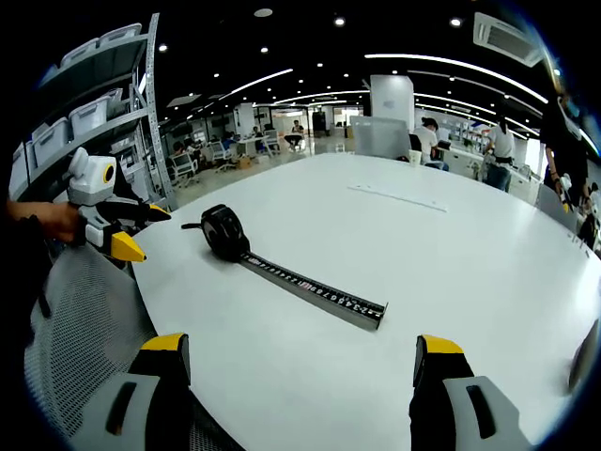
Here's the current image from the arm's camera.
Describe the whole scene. A large white table fills the foreground of an open office or lab with a dark ceiling and bright strip lights. Several objects lie on or around the table, with yellow-tipped gripper parts near the edges. Metal shelves with bins stand on the left, and people are sitting and standing in the background.
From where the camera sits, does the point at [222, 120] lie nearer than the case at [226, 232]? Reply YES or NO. NO
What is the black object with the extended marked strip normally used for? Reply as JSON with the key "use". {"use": "measuring lengths"}
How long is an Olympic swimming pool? 50 metres
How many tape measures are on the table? There is one tape measure on the table.
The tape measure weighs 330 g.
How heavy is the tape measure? 330 g
